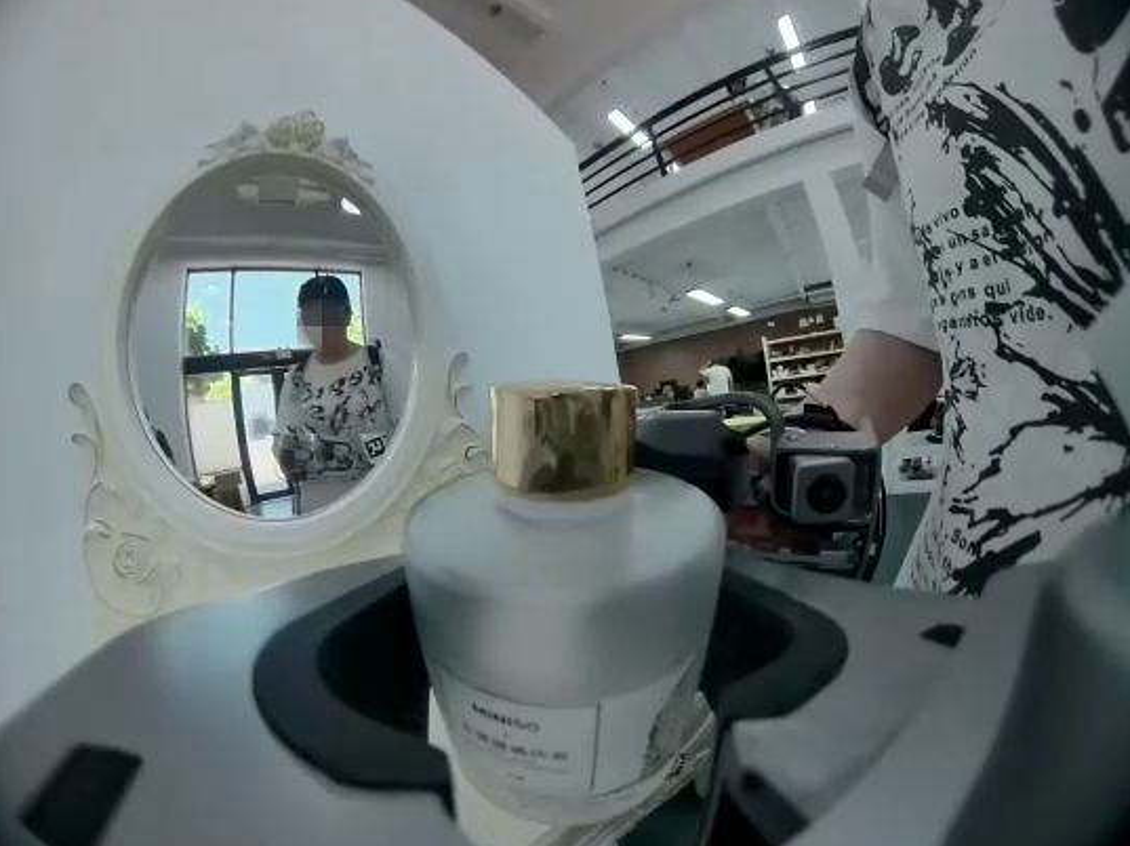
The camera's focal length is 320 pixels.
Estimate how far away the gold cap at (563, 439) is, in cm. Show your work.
Physical span ≈ 3.1 cm
Opposite edges: (563, 384), (563, 495)
Span in the image = 495 - 384 = 111 px
Distance from the camera = focal length · physical span / span in the image = 320 · 3.1 / 111 = 8.9 cm
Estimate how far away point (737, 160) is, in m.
1.96
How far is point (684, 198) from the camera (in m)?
2.38
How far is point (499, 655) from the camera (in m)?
0.07
